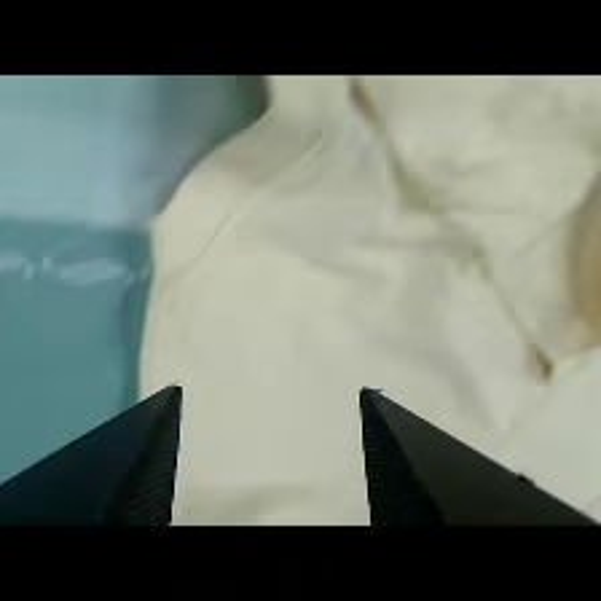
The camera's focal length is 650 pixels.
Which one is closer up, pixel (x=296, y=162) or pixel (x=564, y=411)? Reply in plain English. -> Checking pixel (x=296, y=162) against pixel (x=564, y=411), the one with less depth is pixel (x=296, y=162).
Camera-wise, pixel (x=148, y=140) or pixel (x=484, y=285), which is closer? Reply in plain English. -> Looking at pixel (x=148, y=140) and pixel (x=484, y=285), what sits nearer the lens is pixel (x=148, y=140).
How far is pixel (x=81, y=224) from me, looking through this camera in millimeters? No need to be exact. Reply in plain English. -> From where the picture was taken, pixel (x=81, y=224) is about 234 millimetres away.
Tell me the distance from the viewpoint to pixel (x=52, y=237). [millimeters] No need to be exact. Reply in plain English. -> The photo places pixel (x=52, y=237) at a depth of 230 millimetres.
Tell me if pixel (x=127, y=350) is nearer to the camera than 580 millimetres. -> yes
